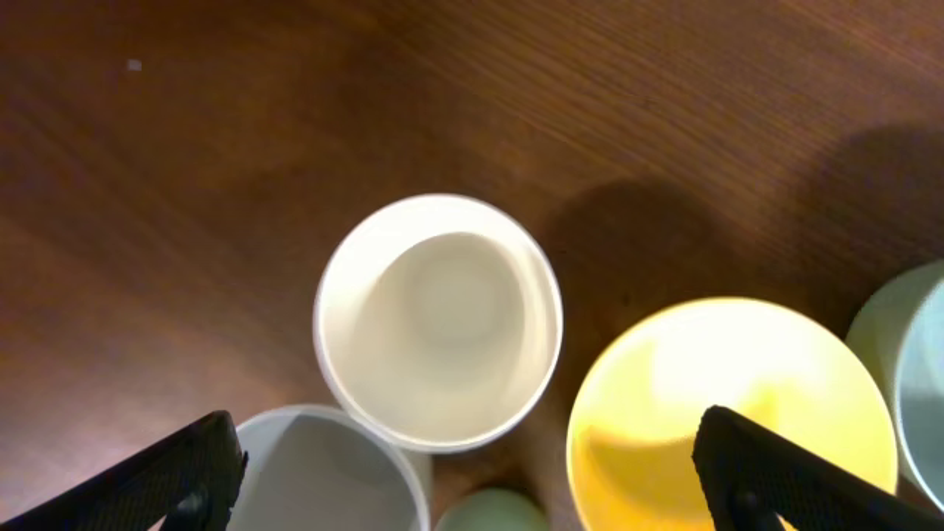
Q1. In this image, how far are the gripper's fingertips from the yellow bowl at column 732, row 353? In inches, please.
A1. It measures 7in.

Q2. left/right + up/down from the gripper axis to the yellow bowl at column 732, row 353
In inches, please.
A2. It's 5in to the right and 2in down.

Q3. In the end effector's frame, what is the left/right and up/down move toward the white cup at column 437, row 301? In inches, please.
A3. It's 1in to the left and 2in down in the gripper's frame.

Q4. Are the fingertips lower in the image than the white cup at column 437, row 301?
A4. Yes.

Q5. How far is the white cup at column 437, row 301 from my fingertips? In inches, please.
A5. My estimate: 5in.

